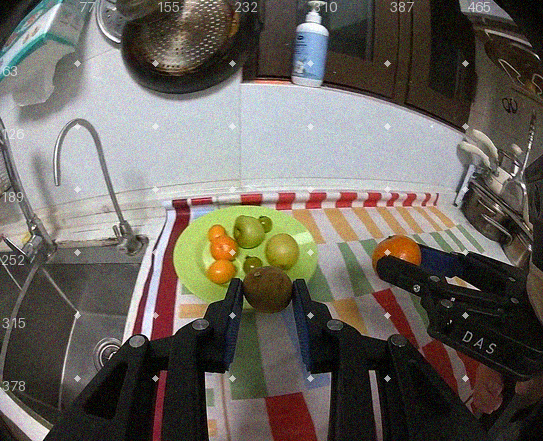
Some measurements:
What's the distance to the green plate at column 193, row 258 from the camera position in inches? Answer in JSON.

{"estimate_in": 12.0}

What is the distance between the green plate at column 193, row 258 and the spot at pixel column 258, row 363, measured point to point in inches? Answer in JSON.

{"estimate_in": 7.1}

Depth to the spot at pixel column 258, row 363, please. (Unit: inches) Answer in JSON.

{"estimate_in": 7.8}

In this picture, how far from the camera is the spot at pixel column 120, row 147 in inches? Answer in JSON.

{"estimate_in": 12.6}

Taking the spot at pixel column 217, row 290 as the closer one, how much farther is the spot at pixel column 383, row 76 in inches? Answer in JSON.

{"estimate_in": 4.6}

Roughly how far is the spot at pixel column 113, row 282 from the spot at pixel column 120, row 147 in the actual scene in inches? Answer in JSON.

{"estimate_in": 9.8}

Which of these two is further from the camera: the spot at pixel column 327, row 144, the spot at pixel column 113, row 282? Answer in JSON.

{"estimate": "spot at pixel column 327, row 144"}

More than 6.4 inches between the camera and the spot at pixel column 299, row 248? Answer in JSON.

{"estimate": true}

